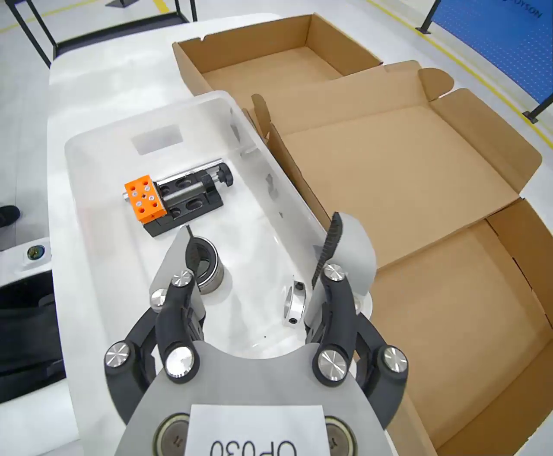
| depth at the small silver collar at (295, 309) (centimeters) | 24.2 |
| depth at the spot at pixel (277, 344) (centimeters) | 23.6 |
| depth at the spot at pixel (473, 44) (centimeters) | 169.6 |
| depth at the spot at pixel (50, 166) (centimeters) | 31.9 |
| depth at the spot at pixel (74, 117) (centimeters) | 36.0 |
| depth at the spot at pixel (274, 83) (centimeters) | 41.3 |
